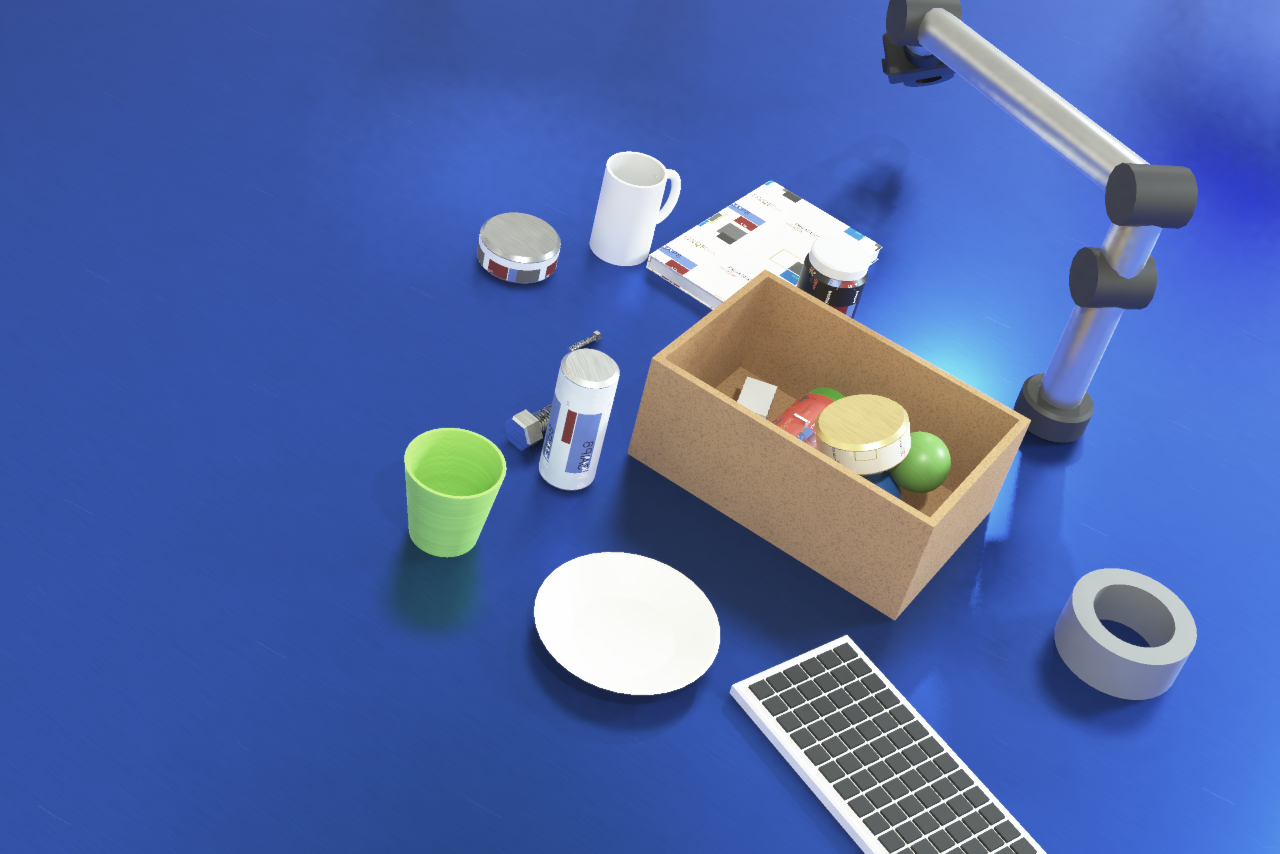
The depth at the keyboard located at 875,758 is 1.5 metres.
From where the picture was taken, the plate located at 627,623 is about 1.6 metres away.
The can located at 518,248 is farther from the camera than point 868,819 by 0.4 metres.
